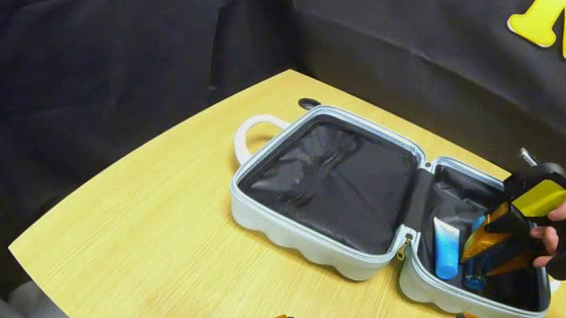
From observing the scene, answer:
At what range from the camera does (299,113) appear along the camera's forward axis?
0.643 meters

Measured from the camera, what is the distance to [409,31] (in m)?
0.618

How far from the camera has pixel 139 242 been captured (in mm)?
343

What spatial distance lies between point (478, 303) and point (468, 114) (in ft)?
1.706

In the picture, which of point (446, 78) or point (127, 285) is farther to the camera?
point (446, 78)

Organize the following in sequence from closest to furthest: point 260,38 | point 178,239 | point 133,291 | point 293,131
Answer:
point 133,291 → point 178,239 → point 293,131 → point 260,38

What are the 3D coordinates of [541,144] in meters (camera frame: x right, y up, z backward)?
(0.578, 0.054, -0.560)

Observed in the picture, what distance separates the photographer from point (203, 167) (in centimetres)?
46.3

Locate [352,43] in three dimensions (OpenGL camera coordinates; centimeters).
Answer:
(14.6, 31.2, -70.1)

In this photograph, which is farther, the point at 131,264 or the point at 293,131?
the point at 293,131

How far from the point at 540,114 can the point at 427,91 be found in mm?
269

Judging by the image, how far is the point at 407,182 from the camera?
451 millimetres

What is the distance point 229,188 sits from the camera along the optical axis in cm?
44.0

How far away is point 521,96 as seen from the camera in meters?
0.541

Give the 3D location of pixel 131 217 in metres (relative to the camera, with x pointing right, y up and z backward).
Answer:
(-0.197, -0.074, -0.368)

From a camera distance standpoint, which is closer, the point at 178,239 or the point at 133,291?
the point at 133,291

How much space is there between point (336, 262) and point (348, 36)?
589mm

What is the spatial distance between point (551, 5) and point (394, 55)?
38.1cm

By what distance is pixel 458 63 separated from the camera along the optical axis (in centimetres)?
59.1

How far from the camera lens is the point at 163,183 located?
422mm

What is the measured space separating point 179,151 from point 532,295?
1.819ft

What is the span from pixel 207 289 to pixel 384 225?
22.7cm

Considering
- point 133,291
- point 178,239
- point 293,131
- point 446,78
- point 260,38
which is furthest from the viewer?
point 260,38
